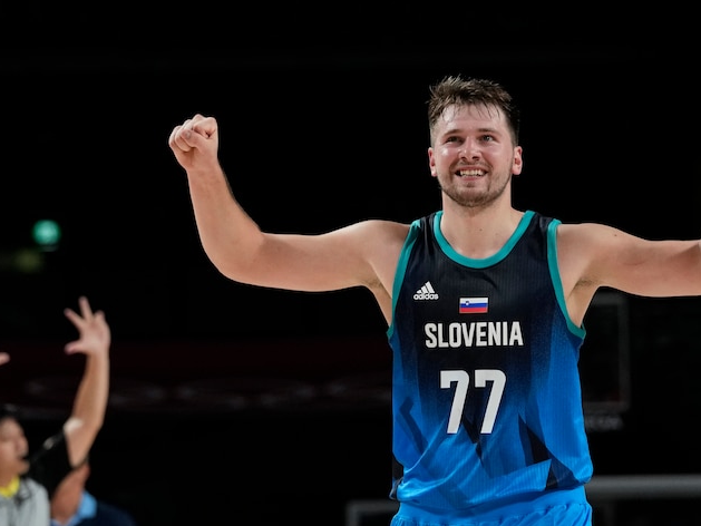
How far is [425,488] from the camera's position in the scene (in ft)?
23.1

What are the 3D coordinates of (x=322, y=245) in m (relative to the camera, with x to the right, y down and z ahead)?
(-0.08, -0.05, 7.42)

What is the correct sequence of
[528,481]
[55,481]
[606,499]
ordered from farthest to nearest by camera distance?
[606,499]
[55,481]
[528,481]

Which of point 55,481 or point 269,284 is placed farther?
point 55,481

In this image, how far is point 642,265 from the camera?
7.04 meters

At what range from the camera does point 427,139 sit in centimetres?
2900

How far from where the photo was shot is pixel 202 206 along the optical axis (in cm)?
714

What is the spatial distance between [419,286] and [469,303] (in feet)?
0.59

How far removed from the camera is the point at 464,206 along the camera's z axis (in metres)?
7.24

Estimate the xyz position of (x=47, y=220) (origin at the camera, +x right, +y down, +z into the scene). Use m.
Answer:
(-3.67, -0.52, 30.85)

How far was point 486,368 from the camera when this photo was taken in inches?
278

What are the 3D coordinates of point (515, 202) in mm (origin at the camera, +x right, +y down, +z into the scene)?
(1903, -701, 29319)

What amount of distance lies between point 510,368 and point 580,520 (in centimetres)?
46

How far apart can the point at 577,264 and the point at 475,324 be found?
13.6 inches

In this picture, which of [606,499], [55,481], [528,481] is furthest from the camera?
[606,499]

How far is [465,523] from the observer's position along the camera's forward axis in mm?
6937

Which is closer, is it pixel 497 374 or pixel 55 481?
pixel 497 374

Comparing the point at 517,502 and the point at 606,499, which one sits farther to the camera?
the point at 606,499

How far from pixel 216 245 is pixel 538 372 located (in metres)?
0.98

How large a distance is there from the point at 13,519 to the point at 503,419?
704 cm

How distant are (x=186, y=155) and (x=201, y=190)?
129 millimetres

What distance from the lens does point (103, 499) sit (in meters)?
23.4

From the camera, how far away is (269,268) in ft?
24.0
